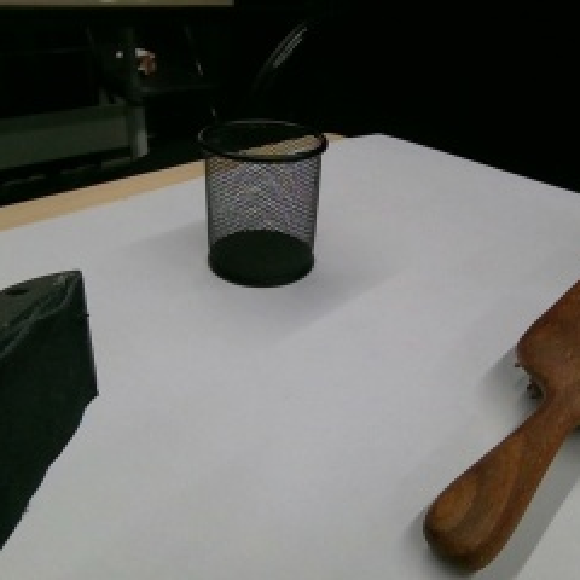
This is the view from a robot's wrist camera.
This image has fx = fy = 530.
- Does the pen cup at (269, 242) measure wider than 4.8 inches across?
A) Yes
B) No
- B
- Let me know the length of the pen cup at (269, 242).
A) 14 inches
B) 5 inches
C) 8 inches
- B
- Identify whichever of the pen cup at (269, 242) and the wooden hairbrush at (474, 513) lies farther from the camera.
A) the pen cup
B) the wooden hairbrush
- A
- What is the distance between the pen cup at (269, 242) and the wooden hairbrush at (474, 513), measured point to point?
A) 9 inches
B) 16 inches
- A
